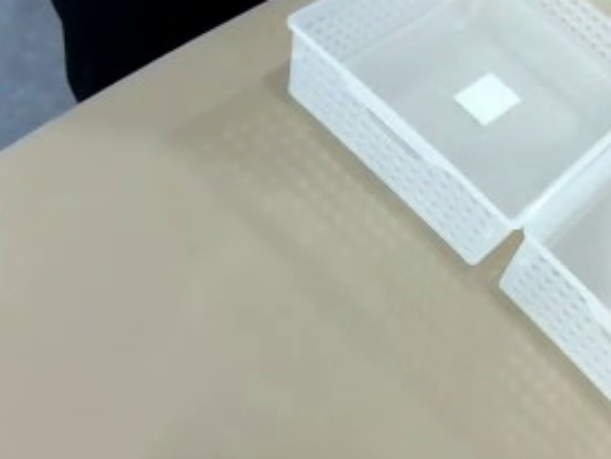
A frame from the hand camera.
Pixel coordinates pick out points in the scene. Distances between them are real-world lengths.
- measured distance the point at (x=520, y=457) to the point at (x=279, y=221): 23 cm
- the point at (x=101, y=413) depth estimate: 46 cm
- spatial distance the point at (x=304, y=67) to the point at (x=101, y=413): 28 cm
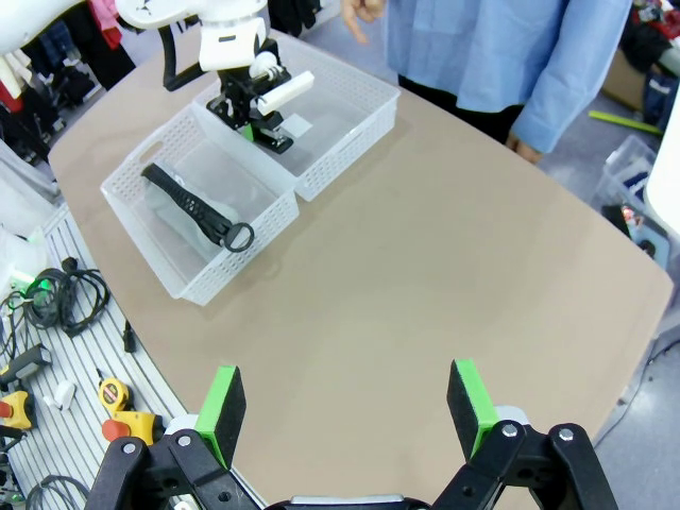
- measured distance the point at (x=653, y=183) to the point at (x=585, y=130): 144 cm
- the point at (x=239, y=145) depth estimate: 56 cm
- spatial distance the point at (x=332, y=168) to the point at (x=220, y=135): 21 cm
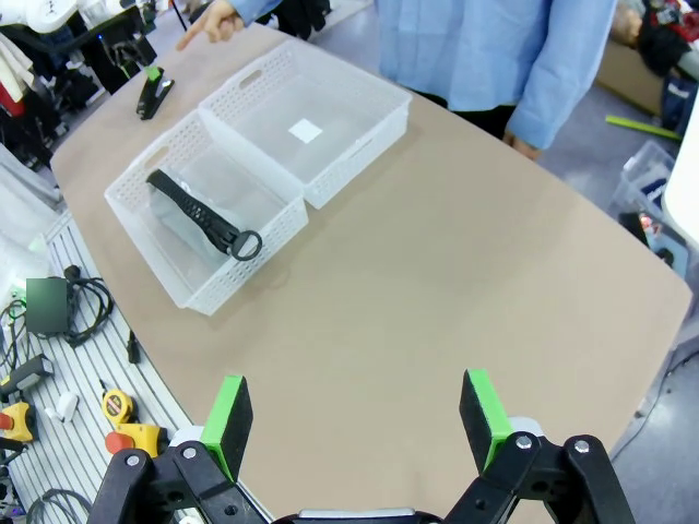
- measured distance the point at (x=519, y=346) to the point at (x=78, y=461): 81 cm
- the point at (x=150, y=284) depth estimate: 56 cm
- spatial distance the point at (x=150, y=284) to the point at (x=614, y=166): 190 cm
